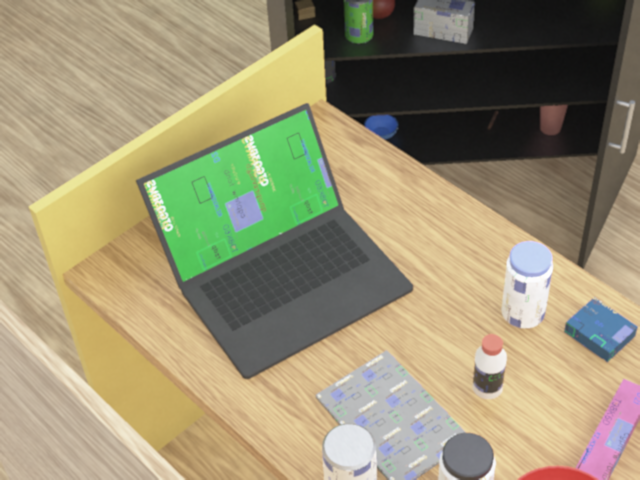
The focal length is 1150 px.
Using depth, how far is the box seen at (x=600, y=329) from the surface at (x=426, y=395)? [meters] 0.29 m.
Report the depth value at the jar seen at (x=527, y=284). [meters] 1.74 m.
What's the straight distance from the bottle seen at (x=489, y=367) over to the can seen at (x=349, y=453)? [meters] 0.26 m.
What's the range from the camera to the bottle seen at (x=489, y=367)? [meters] 1.68 m.
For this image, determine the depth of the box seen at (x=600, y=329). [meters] 1.79 m.
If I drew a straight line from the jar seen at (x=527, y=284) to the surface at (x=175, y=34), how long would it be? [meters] 1.96 m.
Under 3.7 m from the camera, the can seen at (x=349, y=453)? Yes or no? Yes.
